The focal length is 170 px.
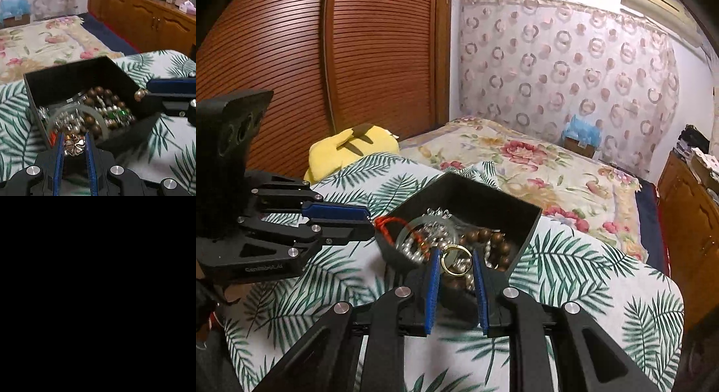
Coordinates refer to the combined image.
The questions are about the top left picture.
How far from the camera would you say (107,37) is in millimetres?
1112

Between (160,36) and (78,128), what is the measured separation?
1.414 meters

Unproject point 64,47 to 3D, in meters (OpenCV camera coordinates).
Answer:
(-0.186, -0.288, 0.945)

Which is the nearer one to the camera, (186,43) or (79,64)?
(79,64)

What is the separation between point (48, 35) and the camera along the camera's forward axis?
1.065 meters

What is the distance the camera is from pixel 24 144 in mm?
193

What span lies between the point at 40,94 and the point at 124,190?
0.627ft

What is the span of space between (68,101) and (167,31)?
1.335 metres

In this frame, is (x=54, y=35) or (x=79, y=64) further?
(x=54, y=35)

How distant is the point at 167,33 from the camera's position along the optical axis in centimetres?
130.1

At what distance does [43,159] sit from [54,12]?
6.991 ft

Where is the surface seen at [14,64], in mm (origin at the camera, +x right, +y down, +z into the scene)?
(-399, -162, 758)

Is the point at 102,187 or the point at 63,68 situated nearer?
the point at 102,187

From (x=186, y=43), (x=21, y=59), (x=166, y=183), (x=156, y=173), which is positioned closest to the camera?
(x=166, y=183)

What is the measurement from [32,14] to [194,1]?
1.752m

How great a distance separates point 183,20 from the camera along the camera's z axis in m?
1.132

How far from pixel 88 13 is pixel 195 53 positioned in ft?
3.223

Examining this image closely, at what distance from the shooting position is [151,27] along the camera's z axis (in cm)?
142.1

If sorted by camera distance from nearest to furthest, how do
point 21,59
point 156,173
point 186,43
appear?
point 156,173 < point 21,59 < point 186,43

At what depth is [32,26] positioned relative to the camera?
1145 millimetres

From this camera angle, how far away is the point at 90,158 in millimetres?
92

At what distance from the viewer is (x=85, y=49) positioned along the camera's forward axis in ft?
3.106

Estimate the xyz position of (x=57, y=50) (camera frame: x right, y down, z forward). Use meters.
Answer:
(-0.221, -0.263, 0.914)
